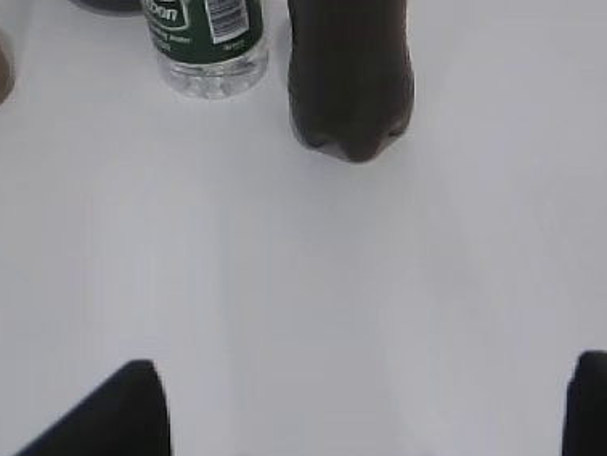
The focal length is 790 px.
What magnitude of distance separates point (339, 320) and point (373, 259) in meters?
0.036

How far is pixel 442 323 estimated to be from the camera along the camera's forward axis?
34.3 centimetres

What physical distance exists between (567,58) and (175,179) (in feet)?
0.750

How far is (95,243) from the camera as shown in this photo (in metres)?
0.383

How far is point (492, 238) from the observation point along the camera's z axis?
369 millimetres

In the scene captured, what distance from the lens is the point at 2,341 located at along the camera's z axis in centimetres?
35.4

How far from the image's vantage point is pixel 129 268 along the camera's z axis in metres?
0.373

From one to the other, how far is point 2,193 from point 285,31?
0.182 meters

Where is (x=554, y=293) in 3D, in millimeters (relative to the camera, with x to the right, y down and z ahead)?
(114, 29, 348)

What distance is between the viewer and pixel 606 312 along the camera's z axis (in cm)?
34.0

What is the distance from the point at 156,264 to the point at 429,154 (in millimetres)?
147

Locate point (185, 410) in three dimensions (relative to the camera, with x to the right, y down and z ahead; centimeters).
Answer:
(-4.8, 7.5, 32.8)

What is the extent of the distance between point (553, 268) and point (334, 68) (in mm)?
137

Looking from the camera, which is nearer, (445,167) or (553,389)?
(553,389)

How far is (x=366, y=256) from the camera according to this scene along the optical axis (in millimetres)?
368

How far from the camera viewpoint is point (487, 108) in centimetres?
42.1

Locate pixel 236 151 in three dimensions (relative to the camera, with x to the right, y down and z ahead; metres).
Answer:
(-0.034, -0.039, 0.414)

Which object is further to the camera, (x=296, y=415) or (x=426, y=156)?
(x=426, y=156)

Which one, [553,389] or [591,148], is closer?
[553,389]

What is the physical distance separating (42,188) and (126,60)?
0.097 metres

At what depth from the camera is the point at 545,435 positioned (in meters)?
0.308
